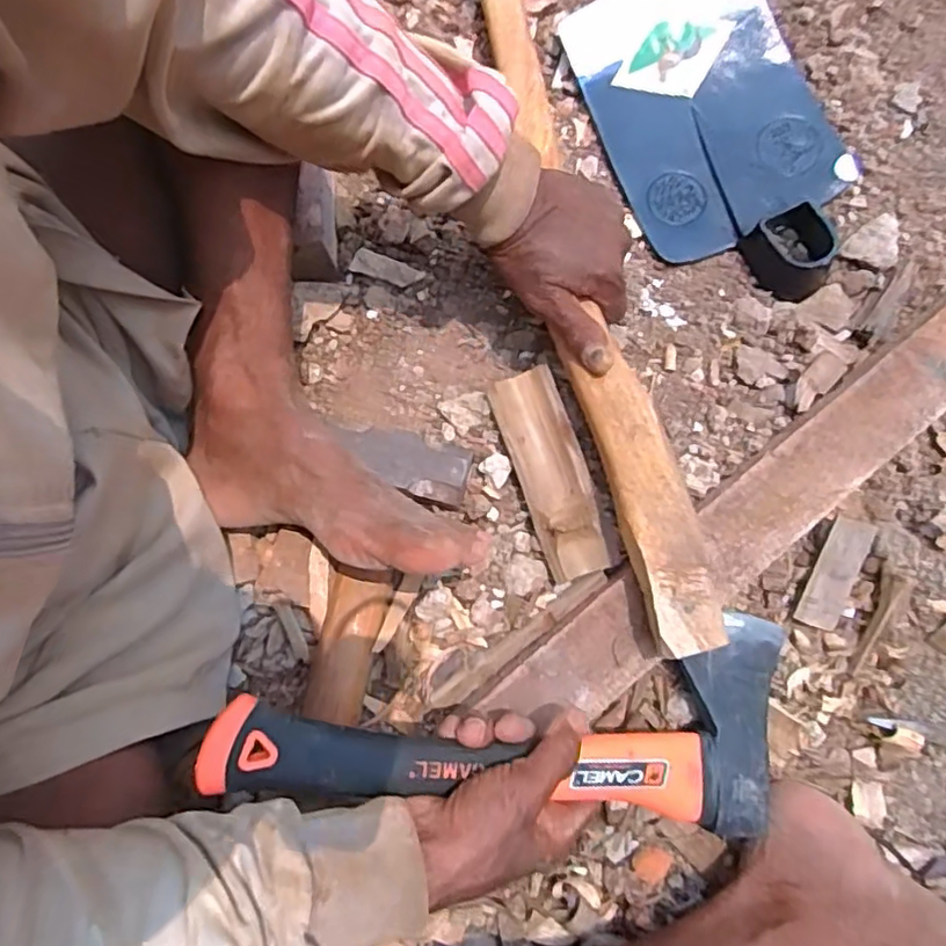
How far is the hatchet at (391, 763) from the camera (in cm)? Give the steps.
Opposite edges: (208, 726), (767, 775)
True span: about 32.8 cm
Span in pixels = sqrt((767 - 208)^2 + (775 - 726)^2) = 561 px
Focal length: about 690 px
Depth = focal length * true span / span in pixels = 690 * 32.8 / 561 = 40.3 cm
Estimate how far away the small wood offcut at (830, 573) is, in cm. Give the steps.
Opposite edges: (860, 520), (813, 628)
True span: about 8.0 cm
Span in pixels = sqrt((860 - 813)^2 + (628 - 520)^2) = 118 px
Depth = focal length * true span / span in pixels = 690 * 8.0 / 118 = 46.8 cm
